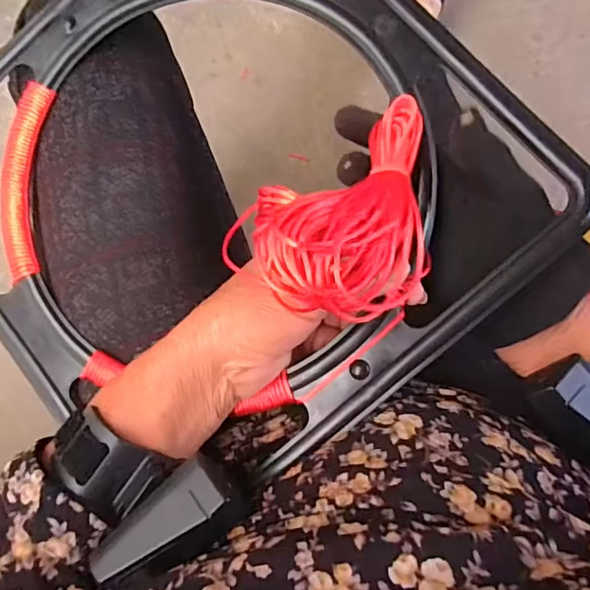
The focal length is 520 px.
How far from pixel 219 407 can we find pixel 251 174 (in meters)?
0.708

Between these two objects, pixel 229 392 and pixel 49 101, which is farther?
pixel 49 101

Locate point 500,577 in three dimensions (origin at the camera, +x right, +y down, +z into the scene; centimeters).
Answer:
(7.5, 10.3, 19.0)

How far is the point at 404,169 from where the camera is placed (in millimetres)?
271

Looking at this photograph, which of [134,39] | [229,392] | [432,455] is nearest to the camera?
[432,455]

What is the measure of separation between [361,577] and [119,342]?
19.8 centimetres

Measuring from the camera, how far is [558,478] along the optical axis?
246 mm

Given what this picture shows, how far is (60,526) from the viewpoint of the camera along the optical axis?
237mm

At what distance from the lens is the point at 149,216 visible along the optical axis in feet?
1.072

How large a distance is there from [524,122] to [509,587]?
230 mm

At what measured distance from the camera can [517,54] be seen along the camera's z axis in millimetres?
985

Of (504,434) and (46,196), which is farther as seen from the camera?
(46,196)

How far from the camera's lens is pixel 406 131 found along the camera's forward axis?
0.889ft

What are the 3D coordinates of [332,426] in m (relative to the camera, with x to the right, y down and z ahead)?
(0.020, 0.073, 0.289)

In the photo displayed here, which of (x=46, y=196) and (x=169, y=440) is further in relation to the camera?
(x=46, y=196)

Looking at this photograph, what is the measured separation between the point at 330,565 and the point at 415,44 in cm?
27.6

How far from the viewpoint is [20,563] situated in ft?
0.770

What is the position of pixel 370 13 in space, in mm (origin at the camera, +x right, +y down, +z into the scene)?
(44, -167, 310)

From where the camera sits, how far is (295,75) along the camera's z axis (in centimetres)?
89.6

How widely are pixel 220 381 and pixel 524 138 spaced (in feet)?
0.696

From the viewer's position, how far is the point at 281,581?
189mm

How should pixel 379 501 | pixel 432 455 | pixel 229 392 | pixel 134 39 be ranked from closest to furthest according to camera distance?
pixel 379 501, pixel 432 455, pixel 229 392, pixel 134 39

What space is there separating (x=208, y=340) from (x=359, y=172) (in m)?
0.126
